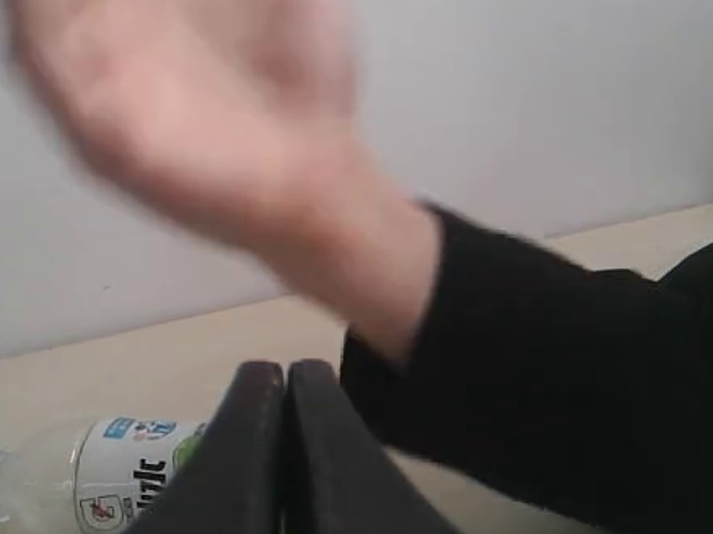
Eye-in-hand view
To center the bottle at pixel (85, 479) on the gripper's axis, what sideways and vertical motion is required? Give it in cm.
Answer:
It's 10.0 centimetres to the left and 20.9 centimetres down in the gripper's frame.
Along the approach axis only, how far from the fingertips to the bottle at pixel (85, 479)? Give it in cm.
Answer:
Roughly 23.9 centimetres ahead of the tips.
